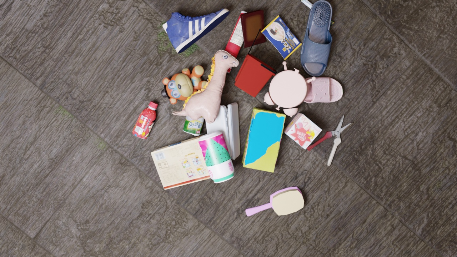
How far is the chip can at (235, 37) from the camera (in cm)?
117.4
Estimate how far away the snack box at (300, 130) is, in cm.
119.8
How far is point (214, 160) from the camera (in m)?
1.083
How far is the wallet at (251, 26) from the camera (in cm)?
115.3
